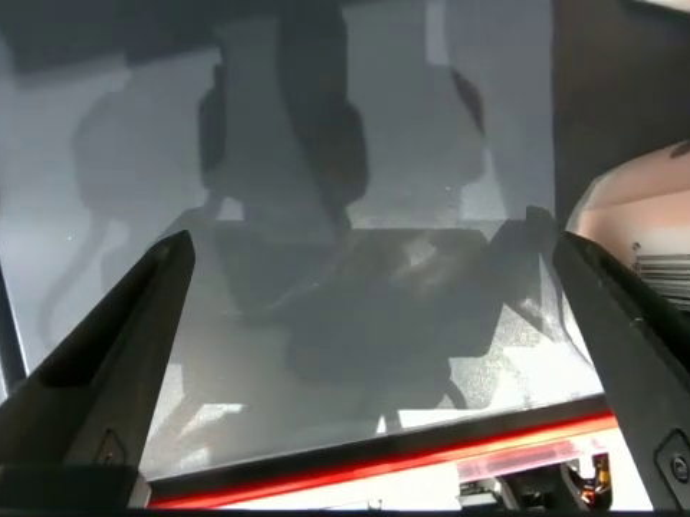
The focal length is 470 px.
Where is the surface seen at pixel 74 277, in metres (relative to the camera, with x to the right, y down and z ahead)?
(-0.086, 0.006, 0.147)

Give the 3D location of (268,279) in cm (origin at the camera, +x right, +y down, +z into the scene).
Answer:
(-2.4, 0.7, 14.9)

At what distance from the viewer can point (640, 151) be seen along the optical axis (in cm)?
15.0

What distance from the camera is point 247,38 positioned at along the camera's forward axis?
148mm

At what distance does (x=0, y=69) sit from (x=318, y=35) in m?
0.10

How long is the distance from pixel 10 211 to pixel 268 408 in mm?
103

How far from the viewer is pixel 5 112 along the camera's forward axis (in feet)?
0.48

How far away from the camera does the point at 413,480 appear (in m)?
0.15

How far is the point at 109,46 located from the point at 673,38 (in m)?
0.18

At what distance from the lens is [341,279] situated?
0.15m

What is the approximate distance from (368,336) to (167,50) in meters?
0.11

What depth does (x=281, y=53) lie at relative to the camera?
149 mm

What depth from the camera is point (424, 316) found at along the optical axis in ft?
0.49

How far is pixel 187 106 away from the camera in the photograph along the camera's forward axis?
14.8 cm

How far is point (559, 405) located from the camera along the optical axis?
151 millimetres

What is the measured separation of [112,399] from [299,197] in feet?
0.28

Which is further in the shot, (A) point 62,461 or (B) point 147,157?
(B) point 147,157

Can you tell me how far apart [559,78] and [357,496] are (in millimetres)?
149

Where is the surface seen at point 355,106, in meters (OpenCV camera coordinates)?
(0.004, -0.048, 0.149)

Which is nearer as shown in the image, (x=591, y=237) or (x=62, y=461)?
(x=62, y=461)
